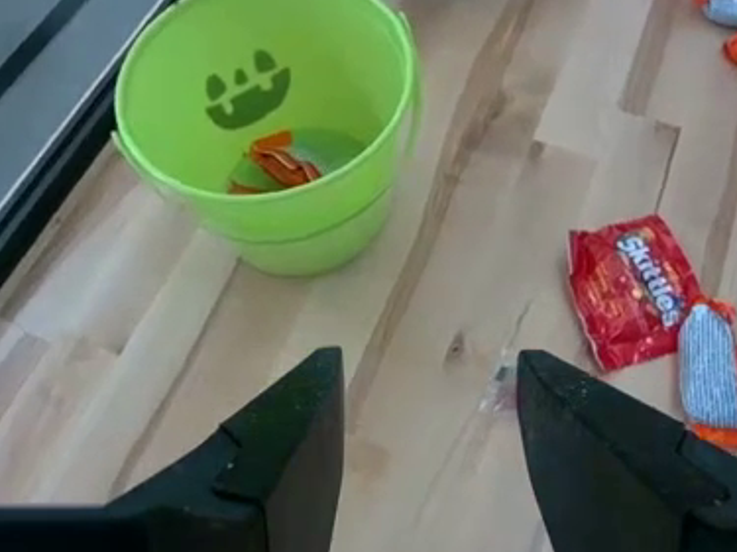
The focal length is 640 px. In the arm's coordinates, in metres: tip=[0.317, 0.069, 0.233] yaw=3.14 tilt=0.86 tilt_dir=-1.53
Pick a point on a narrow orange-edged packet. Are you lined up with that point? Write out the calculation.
Narrow orange-edged packet: at (716, 376)
Going straight down, the gripper lands at: (423, 535)
Error right in the picture: about 0.153 m
Error up in the picture: about 0.071 m
Picture right, in the arm's axes = (cos(yaw), sin(yaw)) = (cos(3.14), sin(3.14)) = (-1.000, 0.002)
Picture up, in the arm's axes = (-sin(yaw), cos(yaw)) = (-0.002, -1.000)
Move = error right * picture right + error up * picture up = 0.153 * (-1.000, 0.002) + 0.071 * (-0.002, -1.000) = (-0.153, -0.071) m
Target = tip + move = (0.317, 0.069) + (-0.153, -0.071) = (0.164, -0.002) m
Length of the move = sqrt((-0.153)^2 + (-0.071)^2) = 0.169 m
Lined up (within 0.02 m)? 0.169 >= 0.02, so no
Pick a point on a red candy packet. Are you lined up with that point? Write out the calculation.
Red candy packet: at (633, 279)
Going straight down, the gripper lands at: (423, 535)
Error right in the picture: about 0.126 m
Error up in the picture: about 0.133 m
Picture right, in the arm's axes = (cos(yaw), sin(yaw)) = (cos(3.14), sin(3.14)) = (-1.000, 0.002)
Picture up, in the arm's axes = (-sin(yaw), cos(yaw)) = (-0.002, -1.000)
Move = error right * picture right + error up * picture up = 0.126 * (-1.000, 0.002) + 0.133 * (-0.002, -1.000) = (-0.126, -0.133) m
Target = tip + move = (0.317, 0.069) + (-0.126, -0.133) = (0.191, -0.064) m
Length of the move = sqrt((-0.126)^2 + (-0.133)^2) = 0.183 m
Lined up (within 0.02 m)? 0.183 >= 0.02, so no
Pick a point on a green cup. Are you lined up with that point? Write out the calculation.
Green cup: at (280, 52)
Going straight down, the gripper lands at: (423, 535)
Error right in the picture: about -0.076 m
Error up in the picture: about 0.261 m
Picture right, in the arm's axes = (cos(yaw), sin(yaw)) = (cos(3.14), sin(3.14)) = (-1.000, 0.002)
Picture up, in the arm's axes = (-sin(yaw), cos(yaw)) = (-0.002, -1.000)
Move = error right * picture right + error up * picture up = -0.076 * (-1.000, 0.002) + 0.261 * (-0.002, -1.000) = (0.075, -0.261) m
Target = tip + move = (0.317, 0.069) + (0.075, -0.261) = (0.392, -0.192) m
Length of the move = sqrt(0.075^2 + (-0.261)^2) = 0.272 m
Lined up (within 0.02 m)? 0.272 >= 0.02, so no
